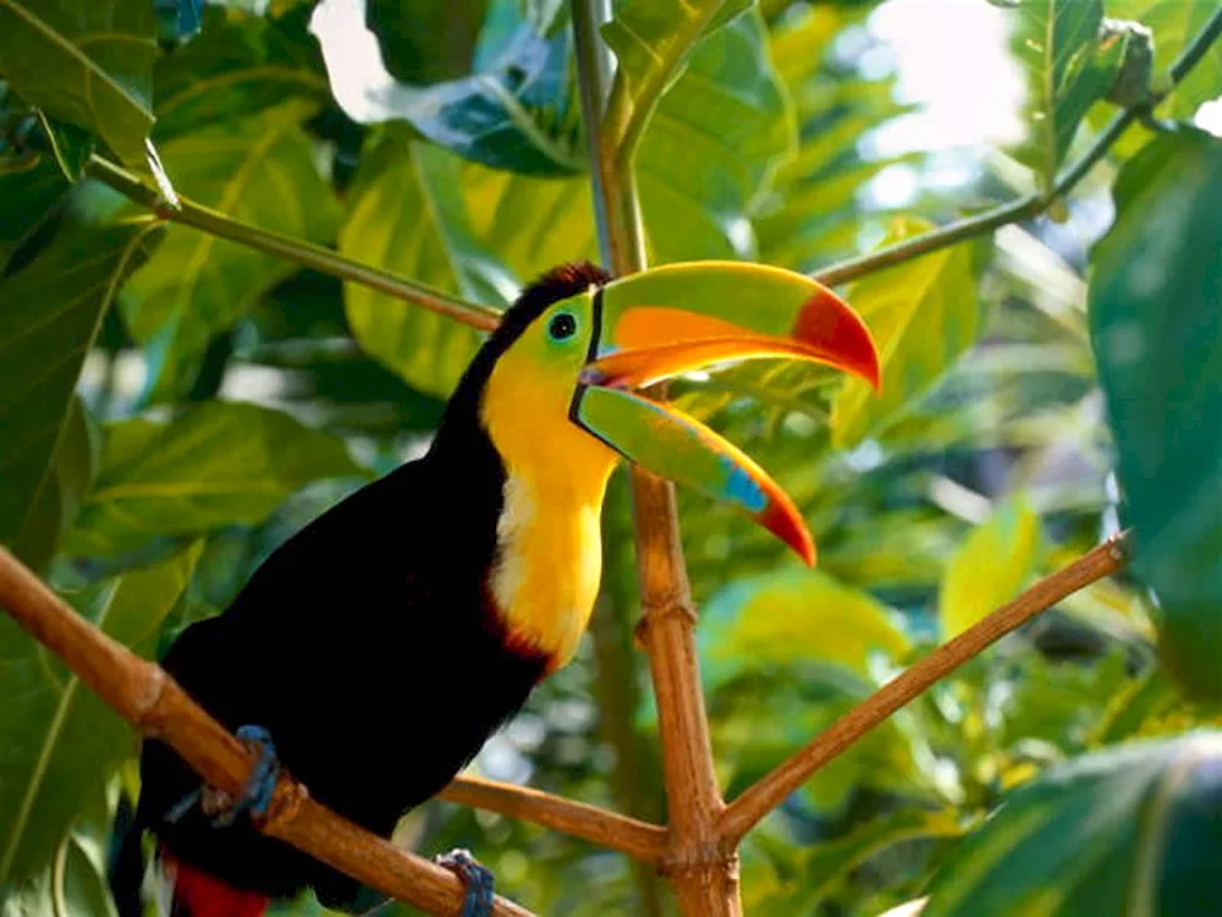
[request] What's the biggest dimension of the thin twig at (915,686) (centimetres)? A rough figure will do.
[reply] 23
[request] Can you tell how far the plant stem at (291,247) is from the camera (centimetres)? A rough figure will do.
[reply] 137
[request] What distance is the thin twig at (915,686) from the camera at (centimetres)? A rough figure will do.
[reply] 121
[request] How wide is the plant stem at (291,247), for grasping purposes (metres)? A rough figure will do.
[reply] 0.01
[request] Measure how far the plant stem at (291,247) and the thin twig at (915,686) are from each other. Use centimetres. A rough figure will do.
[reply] 40
